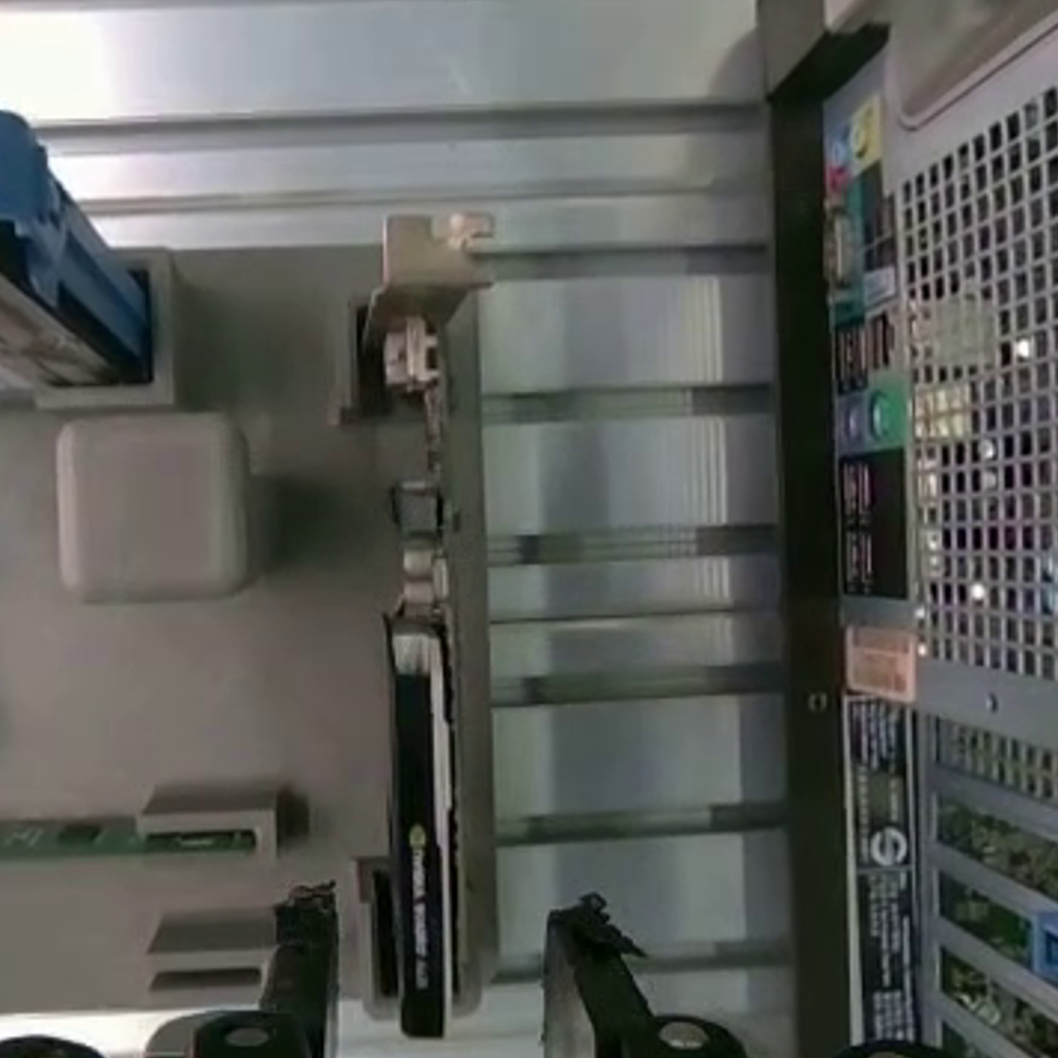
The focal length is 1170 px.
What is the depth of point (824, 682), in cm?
31.3
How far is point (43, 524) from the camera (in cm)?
31.7
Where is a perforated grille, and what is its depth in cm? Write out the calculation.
Location: (1032, 221)
Opposite edges: (1025, 104), (1039, 677)
Size in the image = sqrt((1039 - 1025)**2 + (677 - 104)**2) = 573 px
Actual size ~ 10.9 cm
Distance from the camera = focal length * actual size / size in the image = 1170 * 10.9 / 573 = 22.3 cm
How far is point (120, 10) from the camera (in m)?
0.320
